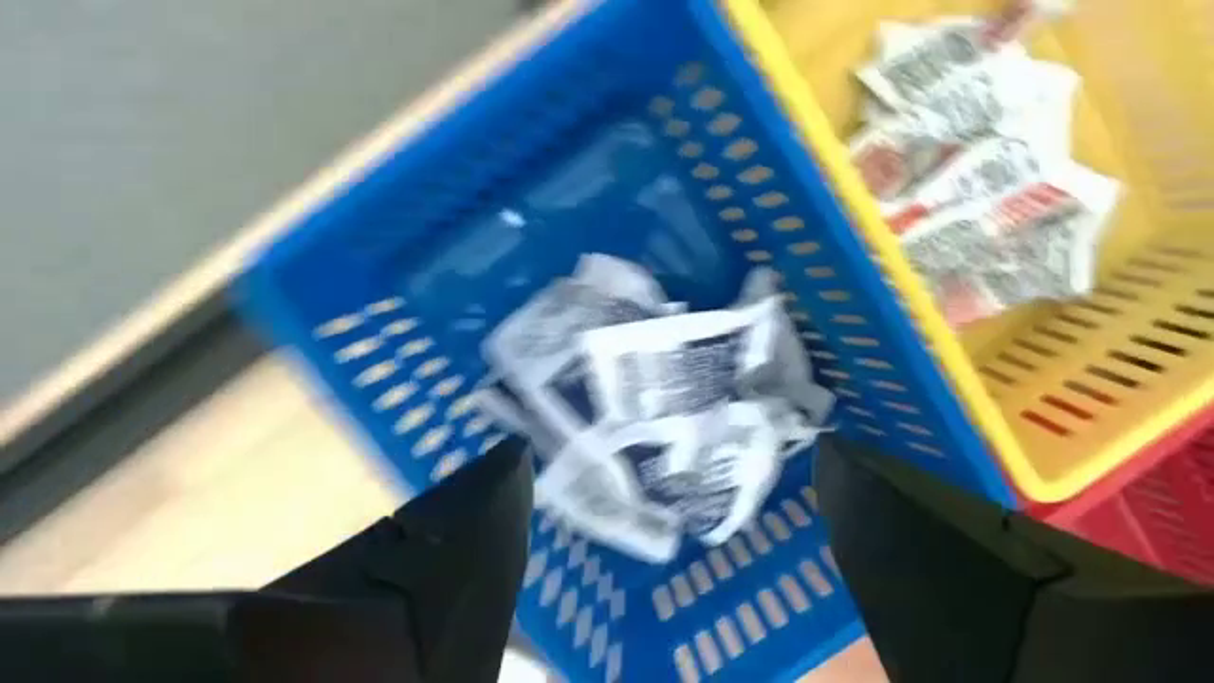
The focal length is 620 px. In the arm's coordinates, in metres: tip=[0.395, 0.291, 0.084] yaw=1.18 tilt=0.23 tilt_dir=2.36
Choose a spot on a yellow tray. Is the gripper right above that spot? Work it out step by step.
Yellow tray: pixel (1101, 361)
Where the gripper would land: (634, 395)
Gap right in the image ≈ 0.125 m
Gap up in the image ≈ 0.007 m
Image right, in the arm's axes = (cos(yaw), sin(yaw)) = (cos(1.18), sin(1.18)) = (0.381, 0.925)
Image up, in the arm's axes = (-sin(yaw), cos(yaw)) = (-0.925, 0.381)
Move = gap right × image right + gap up × image up = 0.125 × (0.381, 0.925) + 0.007 × (-0.925, 0.381) = (0.041, 0.118) m
New position = tip + move = (0.395, 0.291) + (0.041, 0.118) = (0.436, 0.409) m
Length of the move = √(0.041² + 0.118²) = 0.125 m
Lined up (within 0.02 m)? 0.125 ≥ 0.02, so no
